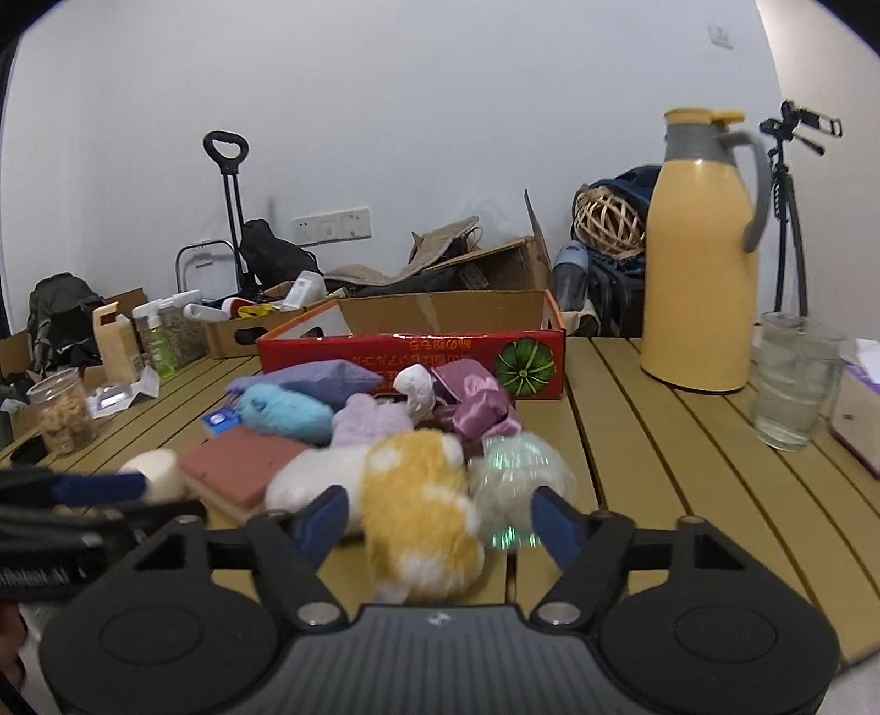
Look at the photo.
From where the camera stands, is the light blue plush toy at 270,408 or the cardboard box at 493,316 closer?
The light blue plush toy, I think.
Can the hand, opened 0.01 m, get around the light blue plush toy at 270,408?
no
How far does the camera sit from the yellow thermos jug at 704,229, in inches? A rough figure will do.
13 in, roughly.
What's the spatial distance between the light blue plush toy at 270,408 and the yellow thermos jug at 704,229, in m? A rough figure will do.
About 0.43 m.
